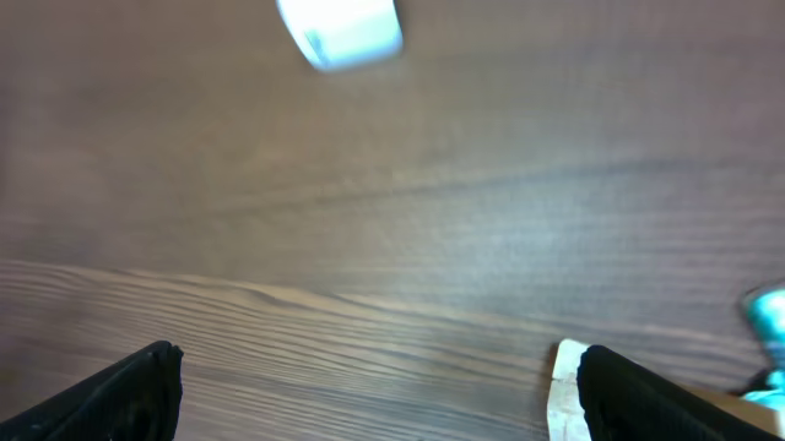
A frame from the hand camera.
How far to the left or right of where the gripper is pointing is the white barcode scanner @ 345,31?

Left: 3.8 cm

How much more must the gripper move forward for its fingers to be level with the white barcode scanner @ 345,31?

About 28.9 cm

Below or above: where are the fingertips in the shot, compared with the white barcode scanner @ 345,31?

Below

